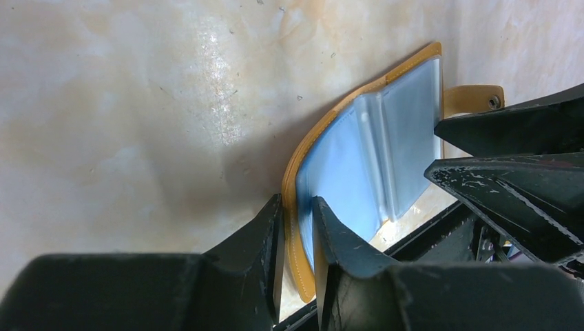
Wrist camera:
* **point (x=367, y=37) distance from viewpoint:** 160 mm.
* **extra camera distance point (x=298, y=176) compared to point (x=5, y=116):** 57 mm.
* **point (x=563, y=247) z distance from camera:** 153 mm.
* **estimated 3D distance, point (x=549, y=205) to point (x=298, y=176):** 130 mm.
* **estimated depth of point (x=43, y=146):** 93 mm.
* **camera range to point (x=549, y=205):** 151 mm.
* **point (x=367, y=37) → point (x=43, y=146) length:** 150 mm.
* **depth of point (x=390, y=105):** 174 mm.
